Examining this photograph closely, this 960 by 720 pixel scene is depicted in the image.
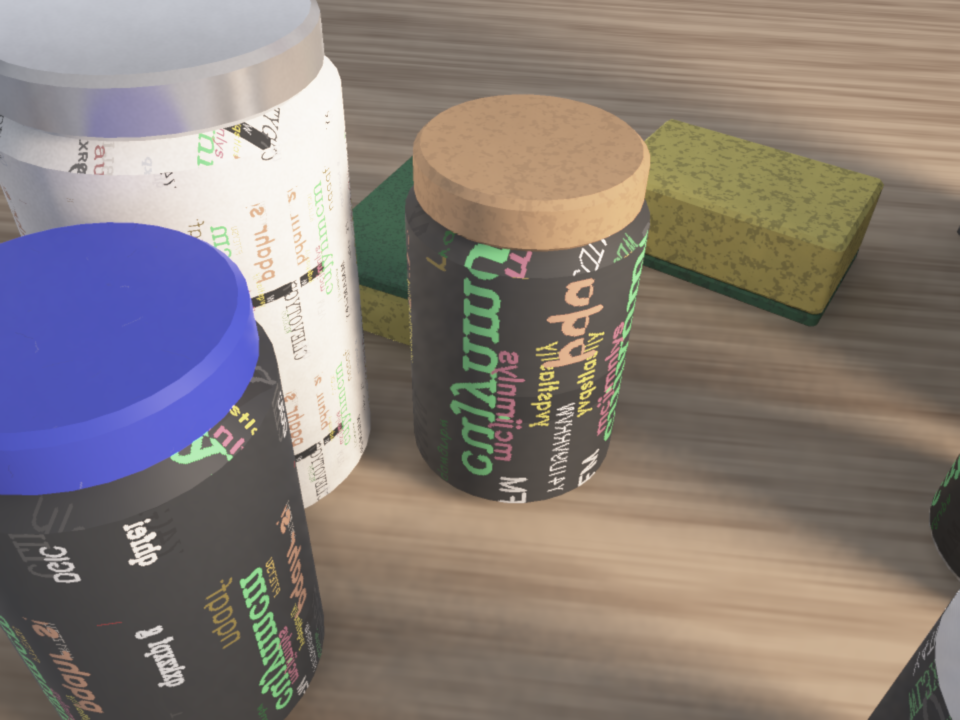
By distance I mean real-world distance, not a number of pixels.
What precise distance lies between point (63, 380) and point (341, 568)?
13.6cm

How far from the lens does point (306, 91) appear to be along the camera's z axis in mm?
205

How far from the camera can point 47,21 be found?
0.639 feet

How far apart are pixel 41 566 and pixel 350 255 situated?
12.2cm

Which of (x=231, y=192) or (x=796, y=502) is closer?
(x=231, y=192)

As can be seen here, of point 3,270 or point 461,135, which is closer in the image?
point 3,270

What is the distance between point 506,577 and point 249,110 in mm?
155

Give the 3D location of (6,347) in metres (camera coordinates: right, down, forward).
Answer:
(-0.084, -0.002, 0.150)

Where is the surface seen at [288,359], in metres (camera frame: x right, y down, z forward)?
(-0.053, 0.000, 0.232)

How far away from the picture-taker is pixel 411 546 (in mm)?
270

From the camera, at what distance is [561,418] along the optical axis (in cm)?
25.3

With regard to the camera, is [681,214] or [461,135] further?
[681,214]

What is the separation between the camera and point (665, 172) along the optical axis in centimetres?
37.2

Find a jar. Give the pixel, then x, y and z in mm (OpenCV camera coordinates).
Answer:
(522,290), at (11, -18, 219)

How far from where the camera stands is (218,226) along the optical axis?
19.7 centimetres

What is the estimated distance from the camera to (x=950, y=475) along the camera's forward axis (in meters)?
0.268

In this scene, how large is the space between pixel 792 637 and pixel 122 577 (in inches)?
7.40

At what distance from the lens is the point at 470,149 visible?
0.738 feet
